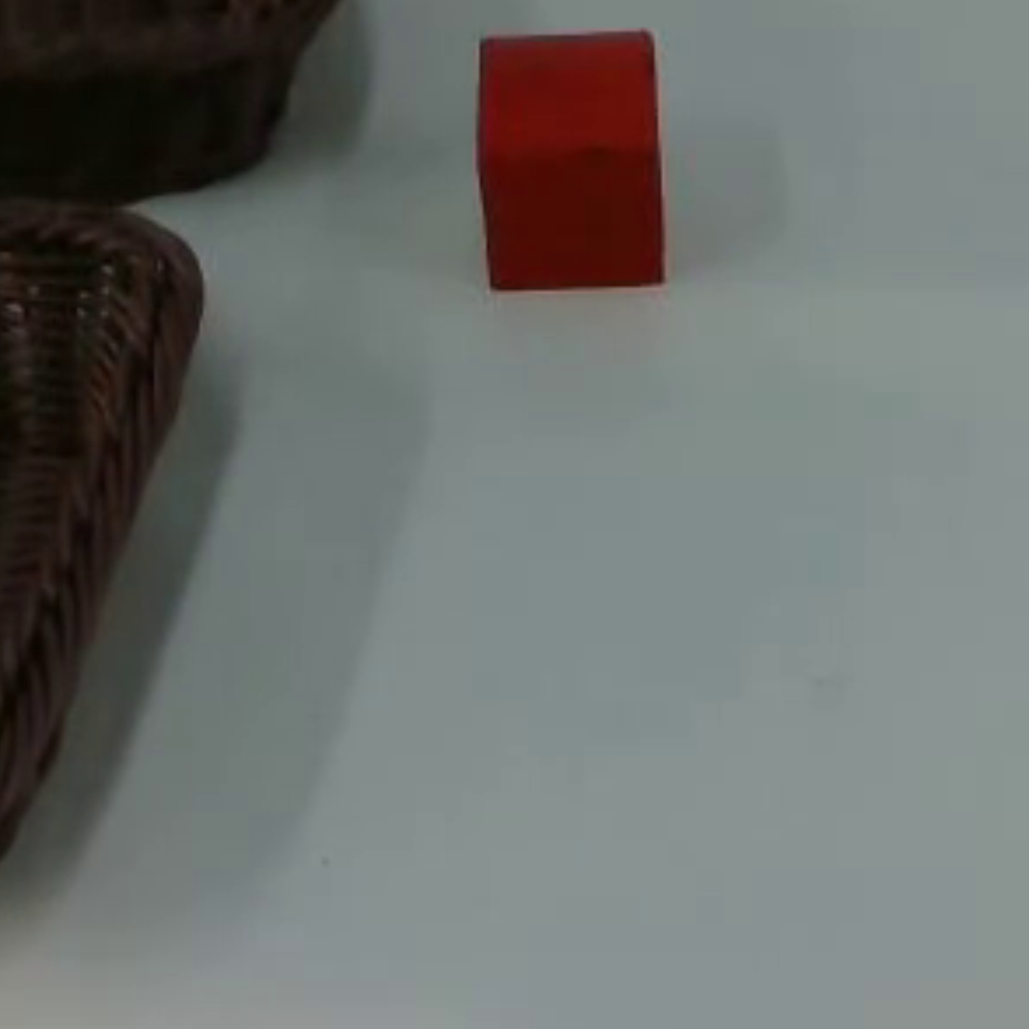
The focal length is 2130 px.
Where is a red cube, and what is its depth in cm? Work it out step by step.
Pixel: (575, 166)
Opposite edges: (564, 36), (576, 288)
Size in pixels = √((576 - 564)² + (288 - 36)²) = 252 px
Real size ≈ 6.7 cm
Depth = focal length × real size / size in pixels = 2130 × 6.7 / 252 = 56.6 cm
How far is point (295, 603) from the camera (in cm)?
52.4
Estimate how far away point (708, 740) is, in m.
0.490
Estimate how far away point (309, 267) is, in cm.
60.5
